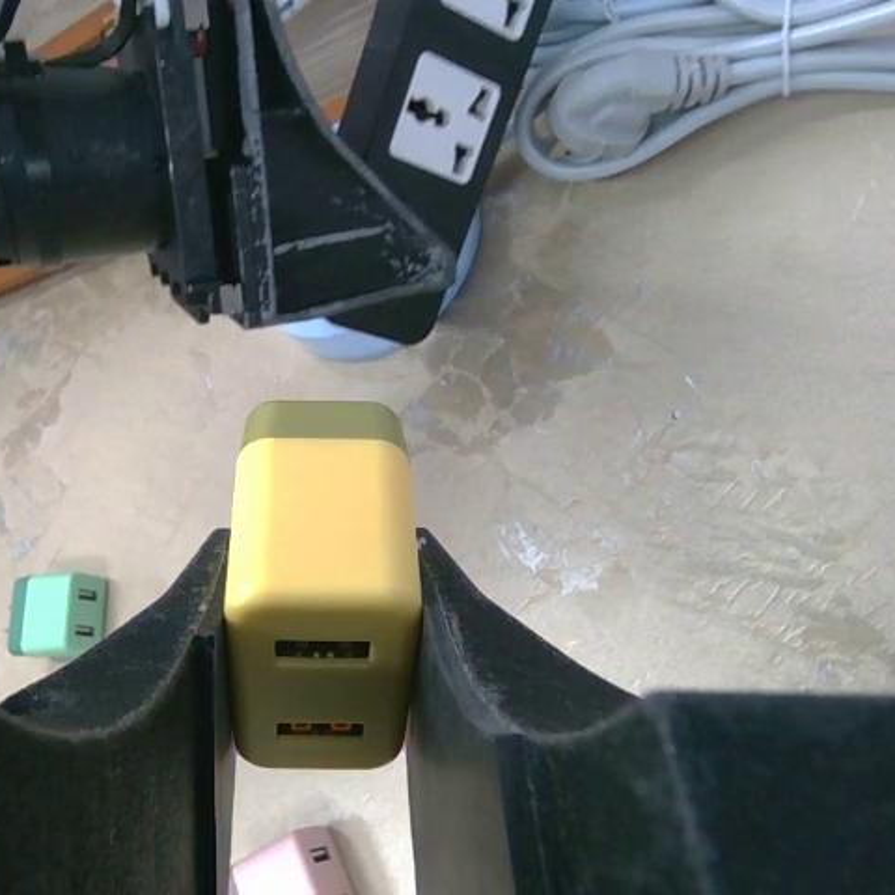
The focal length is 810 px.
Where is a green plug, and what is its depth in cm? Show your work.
Position in the image: (58, 601)
Edges: (12, 616), (105, 616)
Size in pixels = 105 − 12 = 93 px
Actual size ≈ 4.9 cm
Distance from the camera = focal length × actual size ÷ size in pixels = 810 × 4.9 ÷ 93 = 42.7 cm
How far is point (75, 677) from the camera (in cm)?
8.1
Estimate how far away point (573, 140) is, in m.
0.290
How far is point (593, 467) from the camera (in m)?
0.296
